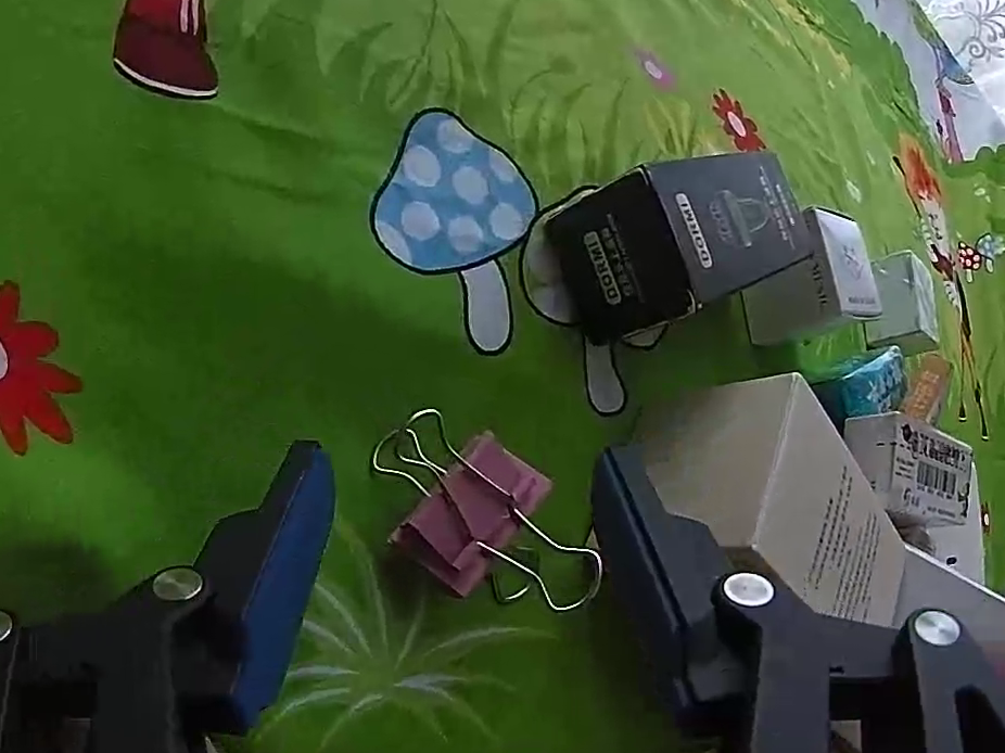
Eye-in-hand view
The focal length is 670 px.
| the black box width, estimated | 3.6 cm |
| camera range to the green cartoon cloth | 12.3 cm |
